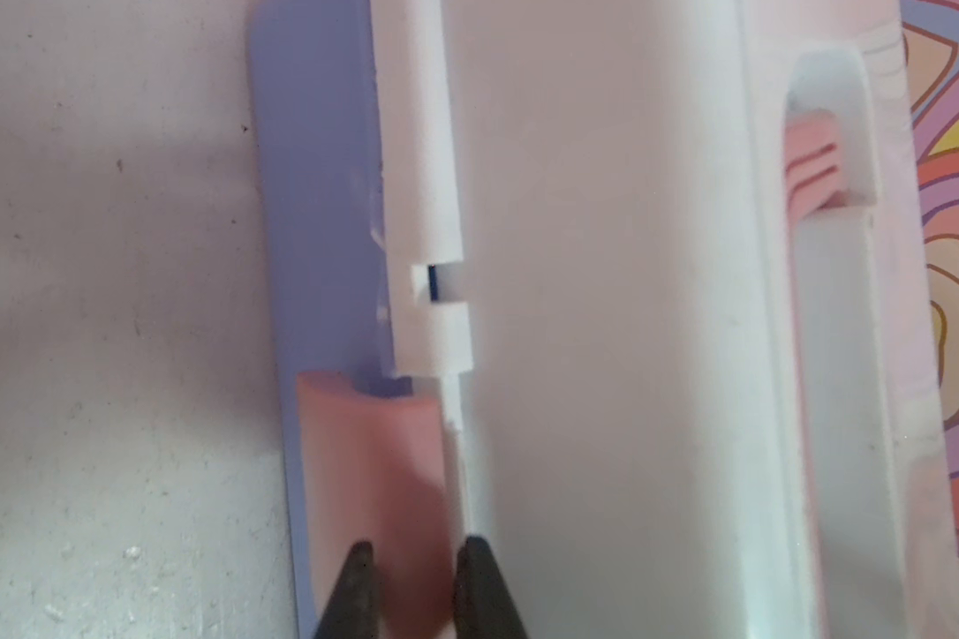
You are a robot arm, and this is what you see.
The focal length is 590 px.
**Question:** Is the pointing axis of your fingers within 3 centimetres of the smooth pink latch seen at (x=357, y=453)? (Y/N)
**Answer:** Y.

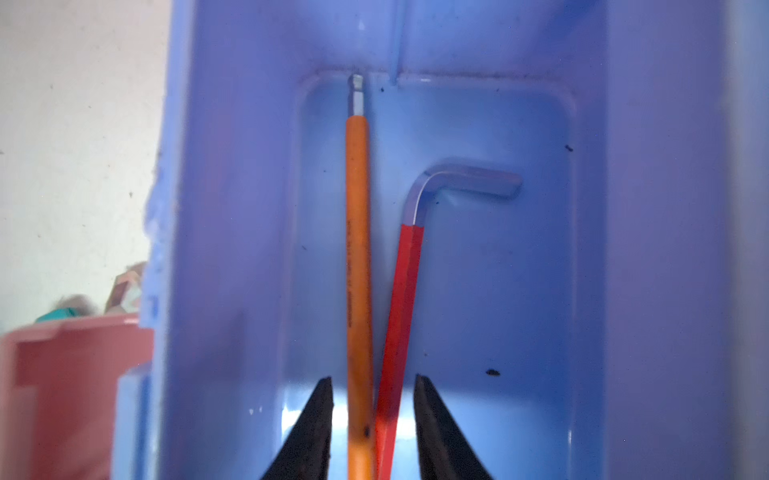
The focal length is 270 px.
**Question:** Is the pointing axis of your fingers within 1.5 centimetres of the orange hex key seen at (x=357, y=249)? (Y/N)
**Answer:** N.

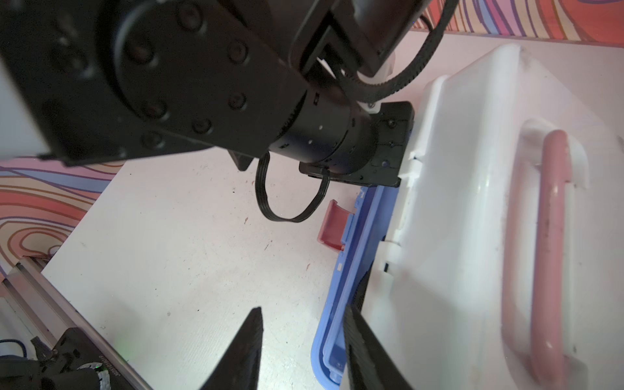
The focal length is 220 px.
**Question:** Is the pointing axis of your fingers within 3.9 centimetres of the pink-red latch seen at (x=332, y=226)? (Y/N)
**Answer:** N.

